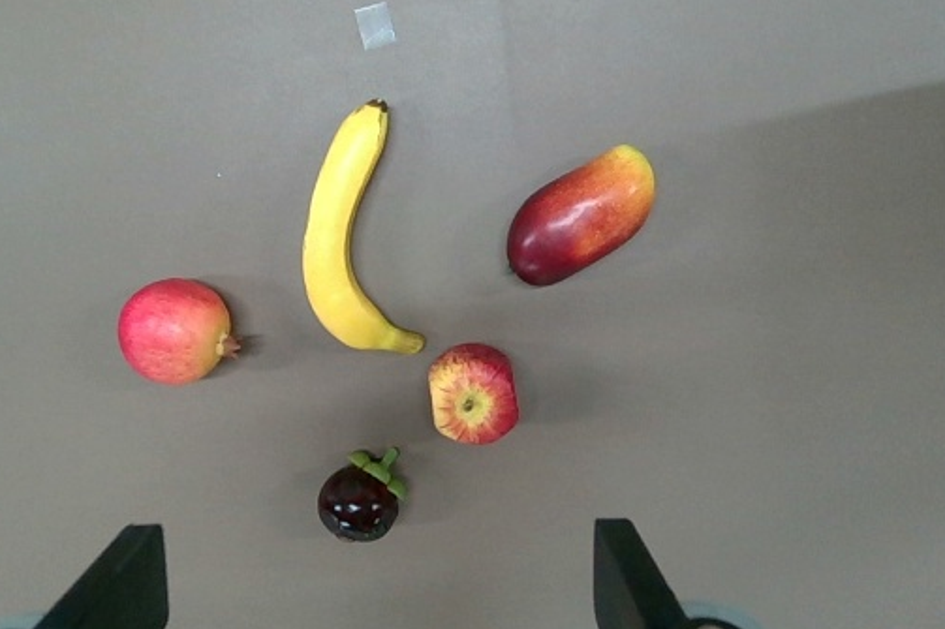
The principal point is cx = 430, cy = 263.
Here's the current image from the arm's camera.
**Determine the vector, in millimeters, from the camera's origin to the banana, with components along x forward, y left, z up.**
(524, 68, 4)

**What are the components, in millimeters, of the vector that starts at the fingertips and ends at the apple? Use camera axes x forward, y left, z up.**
(343, -41, -28)

